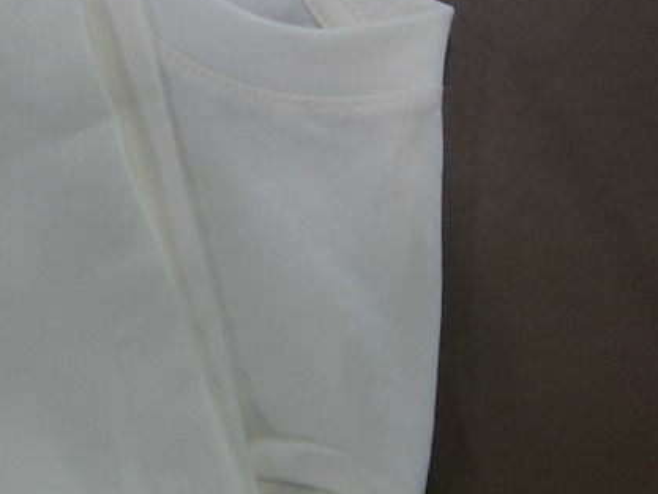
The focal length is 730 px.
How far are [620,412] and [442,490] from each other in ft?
0.16

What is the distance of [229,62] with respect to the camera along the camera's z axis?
0.679ft

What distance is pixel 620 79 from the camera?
0.652 ft

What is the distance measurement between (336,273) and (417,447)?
0.05 metres

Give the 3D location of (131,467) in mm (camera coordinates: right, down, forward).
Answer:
(-53, 59, 200)

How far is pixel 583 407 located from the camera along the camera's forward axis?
19.2 centimetres

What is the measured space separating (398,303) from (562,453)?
0.184ft

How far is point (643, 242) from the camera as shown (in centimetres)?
19.4

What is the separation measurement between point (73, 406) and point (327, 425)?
2.76 inches

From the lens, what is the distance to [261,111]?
205 mm

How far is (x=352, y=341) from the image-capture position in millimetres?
197

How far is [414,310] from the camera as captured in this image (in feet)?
0.65

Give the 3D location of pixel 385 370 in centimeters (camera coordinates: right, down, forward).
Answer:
(1.5, 3.3, 19.6)

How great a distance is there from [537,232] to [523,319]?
23mm

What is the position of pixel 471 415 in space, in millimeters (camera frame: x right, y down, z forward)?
(37, 44, 194)

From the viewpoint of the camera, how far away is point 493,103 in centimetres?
20.1

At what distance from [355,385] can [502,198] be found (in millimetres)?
64

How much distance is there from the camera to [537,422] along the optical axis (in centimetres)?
19.3
